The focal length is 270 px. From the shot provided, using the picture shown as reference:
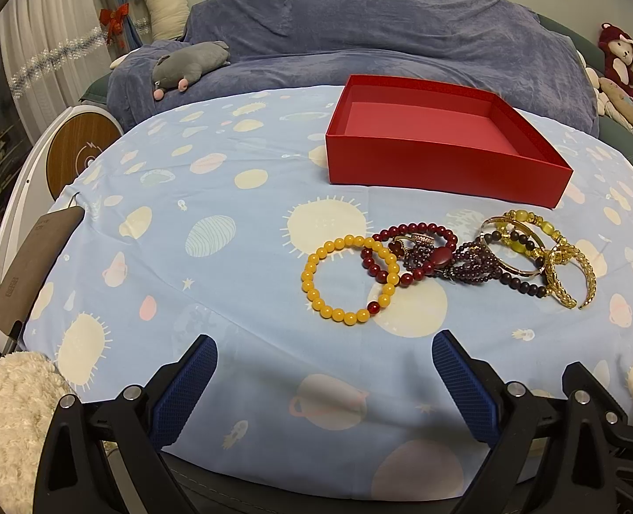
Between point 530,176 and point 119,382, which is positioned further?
point 530,176

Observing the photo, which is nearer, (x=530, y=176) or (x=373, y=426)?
(x=373, y=426)

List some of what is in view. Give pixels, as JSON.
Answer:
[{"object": "yellow bead bracelet", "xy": [351, 278]}, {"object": "dark red bead bracelet", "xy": [414, 251]}]

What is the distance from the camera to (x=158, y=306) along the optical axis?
17.0cm

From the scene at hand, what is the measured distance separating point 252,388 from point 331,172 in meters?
0.183

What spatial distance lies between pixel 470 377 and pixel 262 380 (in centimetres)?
10.4

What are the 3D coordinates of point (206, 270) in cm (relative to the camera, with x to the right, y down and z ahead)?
(-8.1, 1.0, 18.9)

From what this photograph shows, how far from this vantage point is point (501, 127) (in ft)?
0.989

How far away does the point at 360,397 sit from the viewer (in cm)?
12.4

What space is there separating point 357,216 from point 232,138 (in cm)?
23.4

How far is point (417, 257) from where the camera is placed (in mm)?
170

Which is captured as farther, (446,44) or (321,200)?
(446,44)

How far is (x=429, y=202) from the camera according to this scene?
21.5cm

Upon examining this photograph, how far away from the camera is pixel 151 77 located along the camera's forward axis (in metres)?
0.834

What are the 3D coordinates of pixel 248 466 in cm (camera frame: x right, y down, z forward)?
(-3.5, 10.5, 10.3)

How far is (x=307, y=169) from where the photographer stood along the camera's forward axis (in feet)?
0.862

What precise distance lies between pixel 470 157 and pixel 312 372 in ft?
0.656

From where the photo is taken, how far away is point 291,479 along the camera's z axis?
0.097 m
